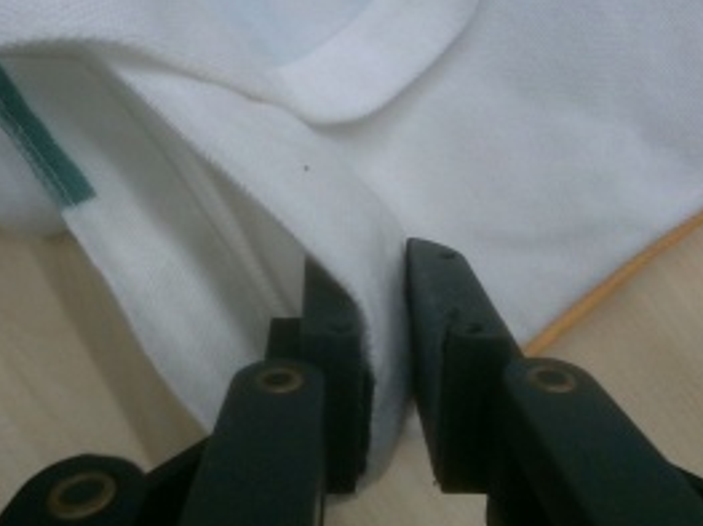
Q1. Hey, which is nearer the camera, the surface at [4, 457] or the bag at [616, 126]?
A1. The surface at [4, 457]

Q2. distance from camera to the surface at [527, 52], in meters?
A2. Approximately 0.168 meters

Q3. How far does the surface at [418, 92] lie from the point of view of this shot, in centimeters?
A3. Approximately 16.2 centimeters

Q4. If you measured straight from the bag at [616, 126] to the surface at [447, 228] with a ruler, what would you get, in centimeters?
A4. Approximately 5.9 centimeters

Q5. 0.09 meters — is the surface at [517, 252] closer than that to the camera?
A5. No

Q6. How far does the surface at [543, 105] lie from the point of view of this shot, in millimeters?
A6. Approximately 166 millimeters

